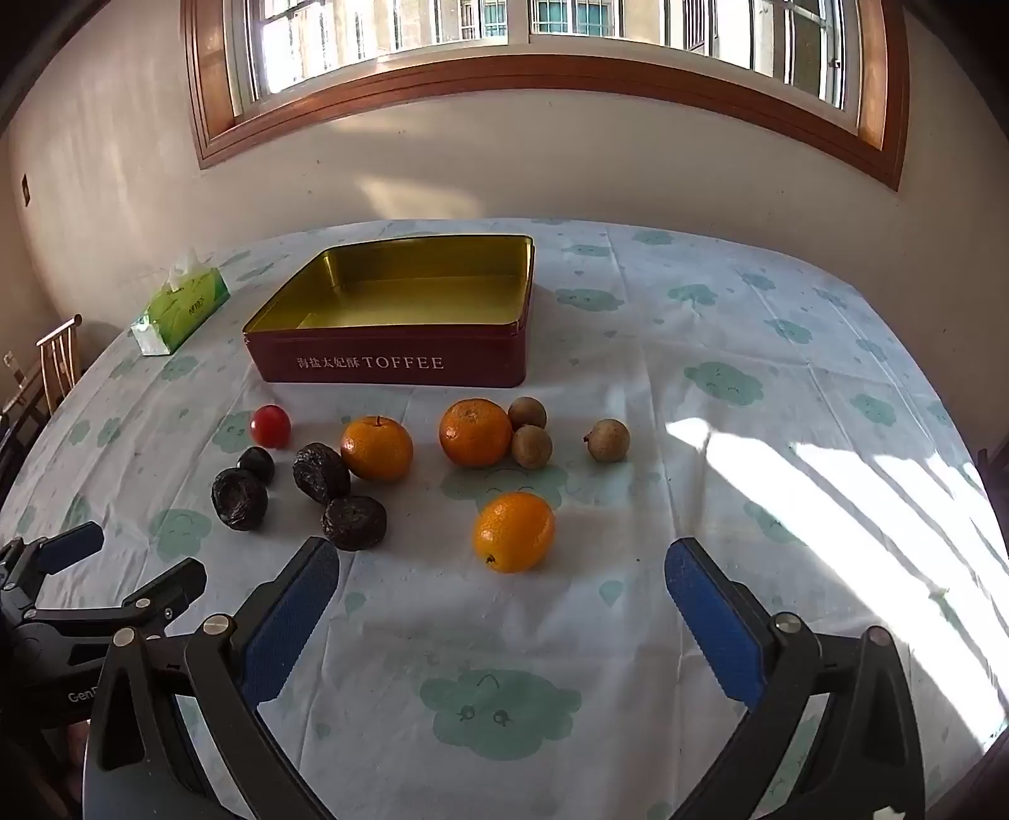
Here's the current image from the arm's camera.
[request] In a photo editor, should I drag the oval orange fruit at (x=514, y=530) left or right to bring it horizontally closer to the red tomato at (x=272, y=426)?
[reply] Left.
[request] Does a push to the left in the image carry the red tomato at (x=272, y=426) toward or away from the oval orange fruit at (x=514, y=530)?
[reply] Away from.
